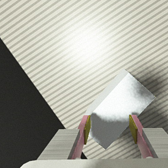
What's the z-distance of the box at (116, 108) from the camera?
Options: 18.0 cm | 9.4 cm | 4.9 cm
18.0 cm
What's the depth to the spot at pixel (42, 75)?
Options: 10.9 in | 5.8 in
10.9 in
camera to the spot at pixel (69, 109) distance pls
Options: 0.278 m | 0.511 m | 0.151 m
0.278 m
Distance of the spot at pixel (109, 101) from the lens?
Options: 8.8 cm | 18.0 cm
18.0 cm
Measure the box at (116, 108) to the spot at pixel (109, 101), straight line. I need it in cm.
1.2 cm
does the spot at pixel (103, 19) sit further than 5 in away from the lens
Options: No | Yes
Yes
